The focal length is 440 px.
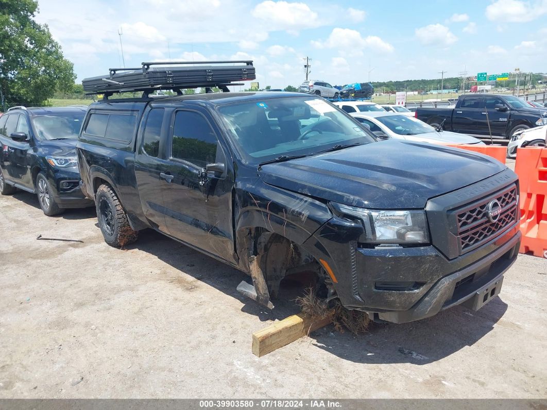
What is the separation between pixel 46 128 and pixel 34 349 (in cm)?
613

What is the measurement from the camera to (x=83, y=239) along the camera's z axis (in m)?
6.79

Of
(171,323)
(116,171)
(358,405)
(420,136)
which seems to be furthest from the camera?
(420,136)

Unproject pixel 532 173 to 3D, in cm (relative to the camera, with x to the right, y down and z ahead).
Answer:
(299, -36, 510)

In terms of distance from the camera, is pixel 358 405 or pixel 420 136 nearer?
pixel 358 405

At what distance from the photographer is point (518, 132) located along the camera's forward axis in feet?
44.1

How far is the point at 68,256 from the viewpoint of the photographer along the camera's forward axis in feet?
19.8

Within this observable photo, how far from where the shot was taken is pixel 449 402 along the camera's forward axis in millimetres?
2855

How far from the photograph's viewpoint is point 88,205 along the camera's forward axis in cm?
814

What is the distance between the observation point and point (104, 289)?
16.2 ft

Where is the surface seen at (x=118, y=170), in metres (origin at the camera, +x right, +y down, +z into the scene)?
(-1.96, -0.43, 5.58)

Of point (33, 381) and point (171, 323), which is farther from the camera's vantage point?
point (171, 323)

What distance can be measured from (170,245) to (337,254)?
3.90 m

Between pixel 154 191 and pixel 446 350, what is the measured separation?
3304mm

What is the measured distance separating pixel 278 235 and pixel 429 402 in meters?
1.60

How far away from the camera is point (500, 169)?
366cm

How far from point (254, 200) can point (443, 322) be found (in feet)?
6.44

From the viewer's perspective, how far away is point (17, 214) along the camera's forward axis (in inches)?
334

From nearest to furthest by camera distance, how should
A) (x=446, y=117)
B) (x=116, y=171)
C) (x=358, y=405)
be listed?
(x=358, y=405) → (x=116, y=171) → (x=446, y=117)

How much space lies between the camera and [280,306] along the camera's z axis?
430cm

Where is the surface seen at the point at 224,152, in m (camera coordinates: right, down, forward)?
(-0.43, -0.46, 3.92)

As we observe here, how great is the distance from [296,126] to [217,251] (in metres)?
1.46

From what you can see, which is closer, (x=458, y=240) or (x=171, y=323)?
(x=458, y=240)
